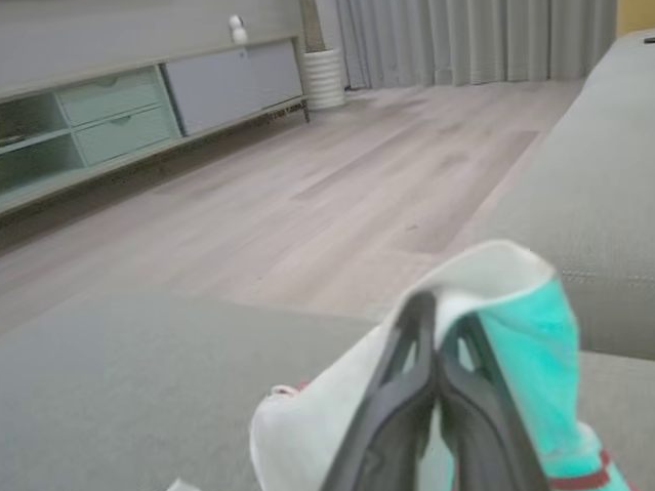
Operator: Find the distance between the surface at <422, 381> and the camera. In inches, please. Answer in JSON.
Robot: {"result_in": 2.9}
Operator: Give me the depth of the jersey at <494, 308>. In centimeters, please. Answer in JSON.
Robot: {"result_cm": 9.0}
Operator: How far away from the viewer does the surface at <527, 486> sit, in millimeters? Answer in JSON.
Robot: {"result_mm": 57}
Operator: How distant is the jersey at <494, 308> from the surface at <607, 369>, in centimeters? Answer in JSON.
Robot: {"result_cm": 26.1}
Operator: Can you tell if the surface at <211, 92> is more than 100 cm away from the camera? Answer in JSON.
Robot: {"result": true}
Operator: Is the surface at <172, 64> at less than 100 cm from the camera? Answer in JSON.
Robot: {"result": false}
